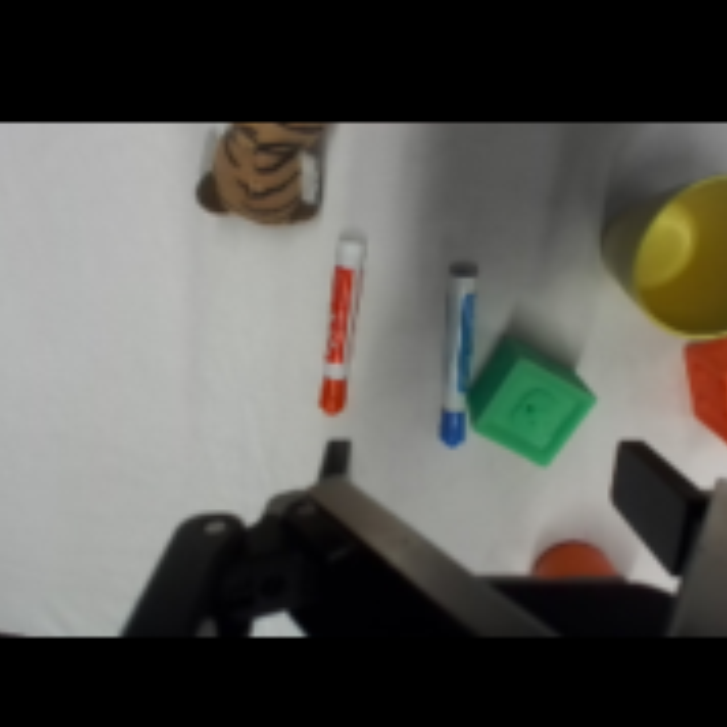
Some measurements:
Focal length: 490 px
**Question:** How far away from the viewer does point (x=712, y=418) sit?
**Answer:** 30.9 cm.

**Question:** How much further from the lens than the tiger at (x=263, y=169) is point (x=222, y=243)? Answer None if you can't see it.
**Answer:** 7.1 cm.

